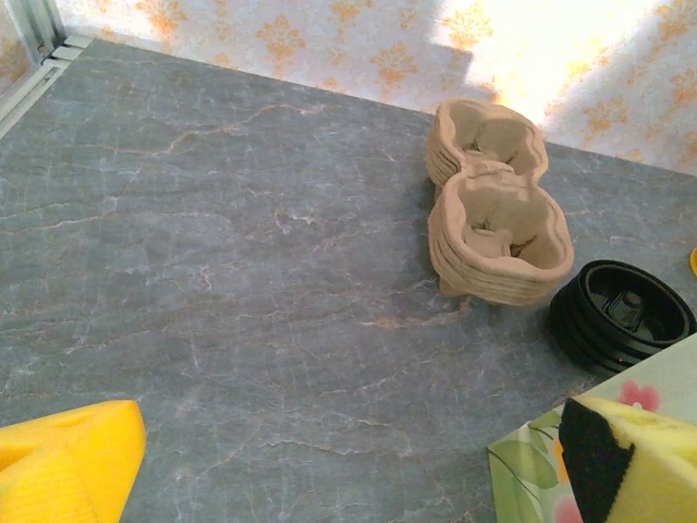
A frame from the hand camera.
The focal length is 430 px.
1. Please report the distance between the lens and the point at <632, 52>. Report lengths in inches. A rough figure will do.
approximately 19 in
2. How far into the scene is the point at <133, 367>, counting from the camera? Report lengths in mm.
approximately 301 mm
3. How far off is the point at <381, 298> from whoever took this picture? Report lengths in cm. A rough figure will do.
approximately 37 cm
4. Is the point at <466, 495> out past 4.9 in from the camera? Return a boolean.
true
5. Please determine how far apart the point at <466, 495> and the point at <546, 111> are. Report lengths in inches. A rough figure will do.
approximately 19 in
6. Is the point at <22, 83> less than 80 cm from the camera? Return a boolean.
true
